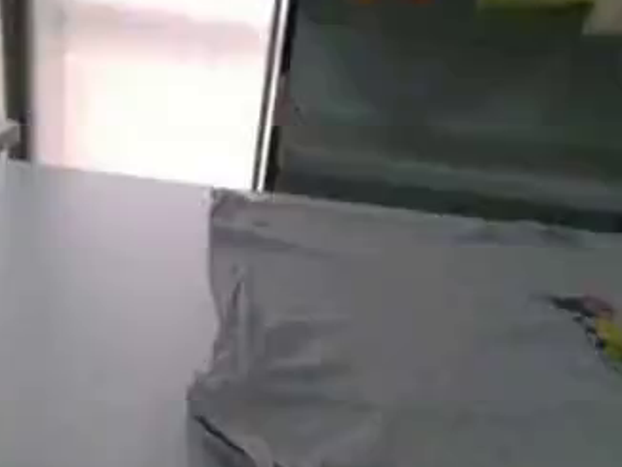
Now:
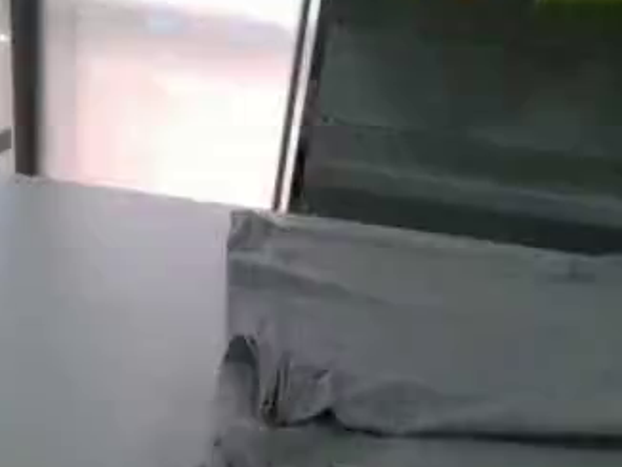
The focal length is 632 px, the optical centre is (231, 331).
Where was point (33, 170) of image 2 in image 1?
[29, 159]
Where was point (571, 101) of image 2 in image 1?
[520, 92]
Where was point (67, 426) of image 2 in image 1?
[102, 330]
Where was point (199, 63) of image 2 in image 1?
[179, 59]
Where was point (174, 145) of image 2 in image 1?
[157, 137]
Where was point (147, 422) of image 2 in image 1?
[156, 328]
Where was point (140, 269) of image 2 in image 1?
[142, 234]
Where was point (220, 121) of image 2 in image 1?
[200, 113]
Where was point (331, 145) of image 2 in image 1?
[301, 135]
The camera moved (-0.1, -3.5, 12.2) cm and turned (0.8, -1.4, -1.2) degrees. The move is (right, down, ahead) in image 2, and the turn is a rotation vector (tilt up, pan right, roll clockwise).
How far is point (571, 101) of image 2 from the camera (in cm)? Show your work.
Same point in image 1: (520, 92)
Lens distortion: small
Corrected for the turn = (520, 92) rotated by (-0.8, 1.4, 1.2) degrees = (542, 106)
Shift in x = 542 - 571 = -29 px
Pixels from centre = 542 - 231 = 311 px
Depth = (focal length · move right - pixels from centre · move ahead) / shift = (632 · (-0.1) - 311 · 12.2) / (-29) = (-63.2 - 3794.2) / (-29) = -3857.4 / (-29) = 133.0 cm
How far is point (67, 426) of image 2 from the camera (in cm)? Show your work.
Same point in image 1: (102, 330)
Lens distortion: small
Corrected for the turn = (102, 330) rotated by (-0.8, 1.4, 1.2) degrees = (118, 336)
Shift in y = 336 - 426 = -90 px
Pixels from centre = 336 - 331 = 5 px
Depth = (focal length · move down - pixels from centre · move ahead) / shift = (632 · (-3.5) - 5 · 12.2) / (-90) = (-2212 - 61) / (-90) = -2273 / (-90) = 25.3 cm
